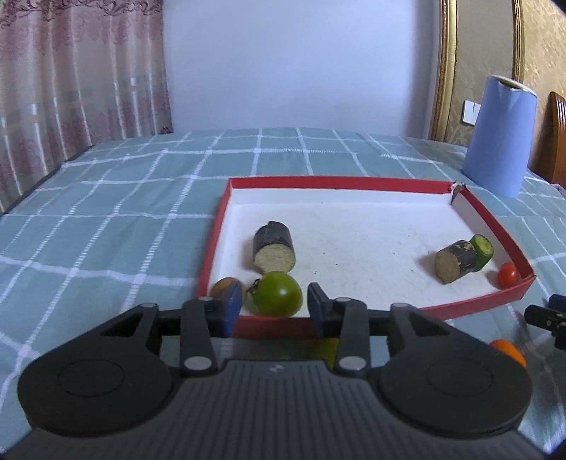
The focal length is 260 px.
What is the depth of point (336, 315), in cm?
9.9
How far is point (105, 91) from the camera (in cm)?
78.7
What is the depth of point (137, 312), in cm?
8.5
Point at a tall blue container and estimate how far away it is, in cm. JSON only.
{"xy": [496, 160], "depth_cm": 35.7}
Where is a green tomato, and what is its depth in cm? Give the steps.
Location: (276, 294)
Endpoints: (250, 294), (301, 294)
Apparent size = 301 - 250 = 51 px
Physical size ≈ 3.4 cm
Depth = focal length · physical size / apparent size = 260 · 3.4 / 51 = 17.3 cm
